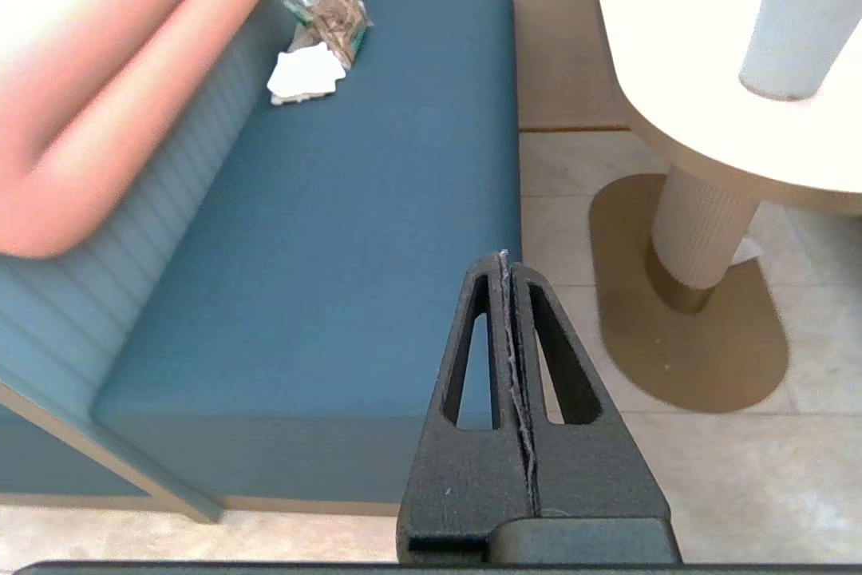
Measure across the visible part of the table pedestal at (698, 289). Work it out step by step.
Real size ~ 44.0 cm
Edges: (599, 310), (762, 276)
Size in the image = sqrt((762 - 599)**2 + (310 - 276)**2) = 167 px
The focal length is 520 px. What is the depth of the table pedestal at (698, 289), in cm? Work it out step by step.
Depth = focal length * real size / size in the image = 520 * 44.0 / 167 = 137.0 cm
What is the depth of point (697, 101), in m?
0.42
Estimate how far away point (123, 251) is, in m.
0.70
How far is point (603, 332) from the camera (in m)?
1.30
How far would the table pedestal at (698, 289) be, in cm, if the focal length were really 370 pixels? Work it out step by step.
Depth = focal length * real size / size in the image = 370 * 44.0 / 167 = 97.5 cm
